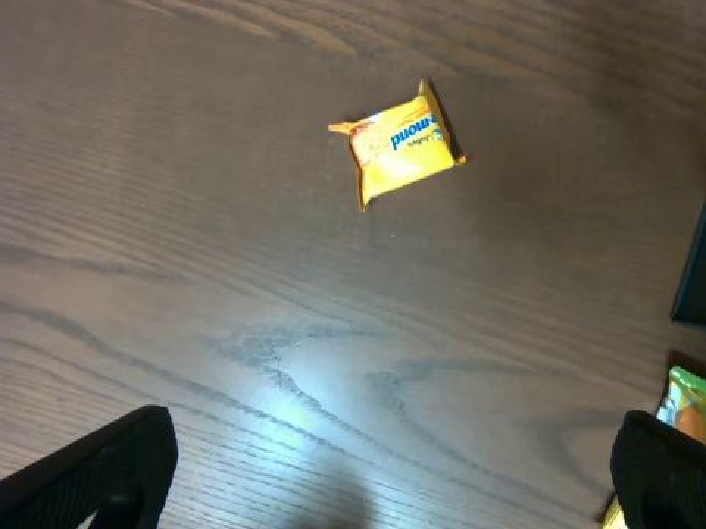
measured depth of the surface at (190, 299): 34 cm
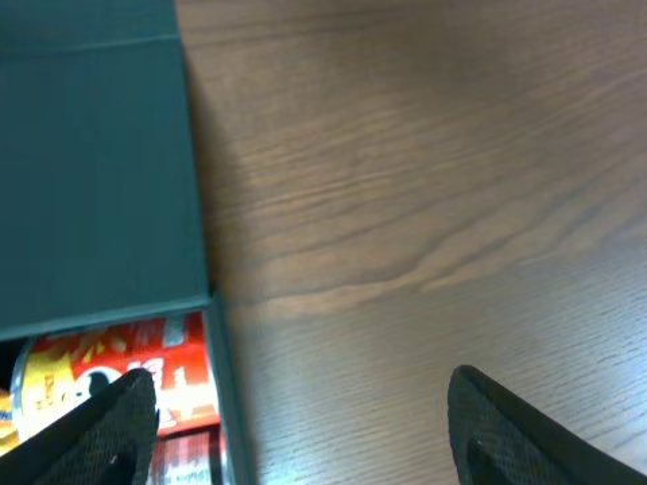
measured depth of the surface at (597, 54): 33 cm
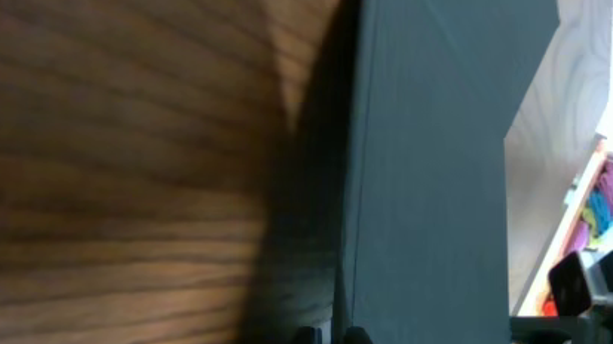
measured depth of the surface at (352, 263): 12 cm
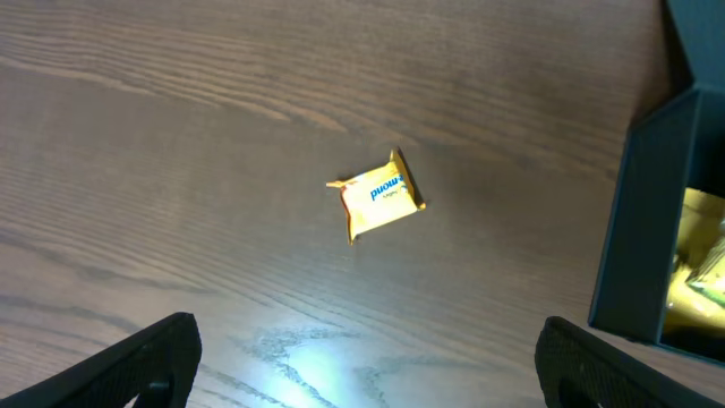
measured depth of the surface at (387, 25): 38 cm
